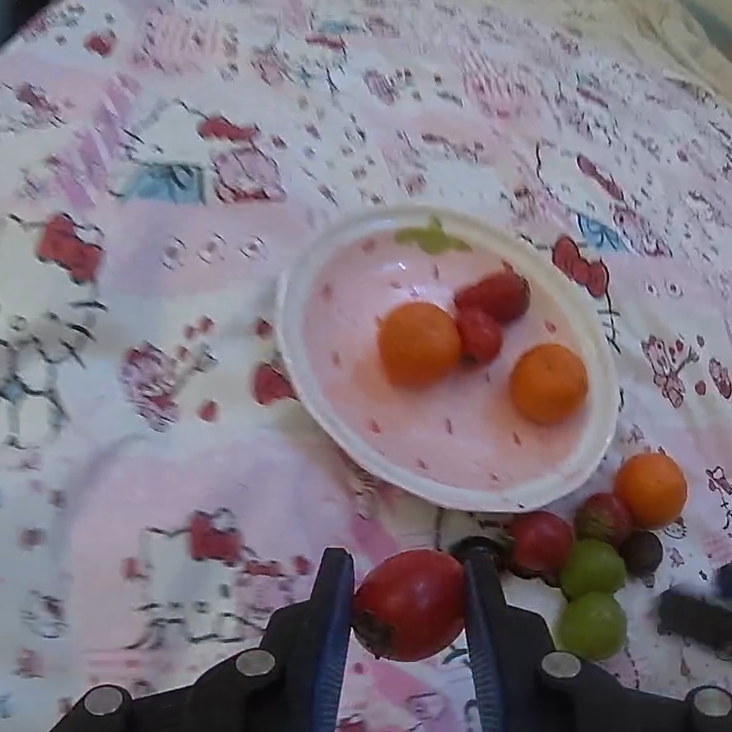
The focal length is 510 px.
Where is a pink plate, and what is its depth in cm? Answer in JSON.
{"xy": [319, 371], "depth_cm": 24.3}
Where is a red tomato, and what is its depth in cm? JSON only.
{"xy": [406, 605], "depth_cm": 11.2}
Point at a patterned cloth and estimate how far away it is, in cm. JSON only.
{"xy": [89, 422], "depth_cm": 19.6}
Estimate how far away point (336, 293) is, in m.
0.27
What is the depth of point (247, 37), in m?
0.35
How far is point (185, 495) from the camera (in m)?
0.19
